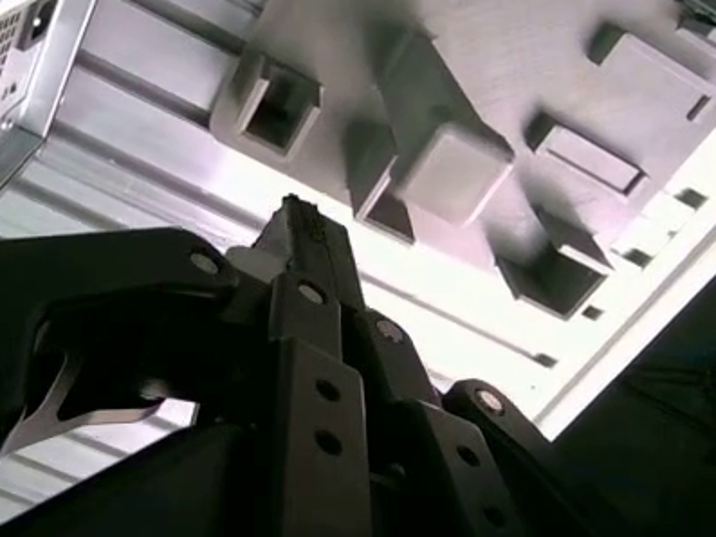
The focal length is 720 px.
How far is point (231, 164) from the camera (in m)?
0.371
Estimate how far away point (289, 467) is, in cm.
7.9
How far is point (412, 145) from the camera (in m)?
0.228
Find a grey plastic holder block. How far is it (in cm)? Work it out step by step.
Location: (637, 67)
Edges: (594, 41), (707, 111)
Apparent size = sqrt((707 - 594)^2 + (111 - 41)^2) = 133 px
True size: about 6.2 cm
Depth = focal length * true size / apparent size = 720 * 6.2 / 133 = 33.6 cm
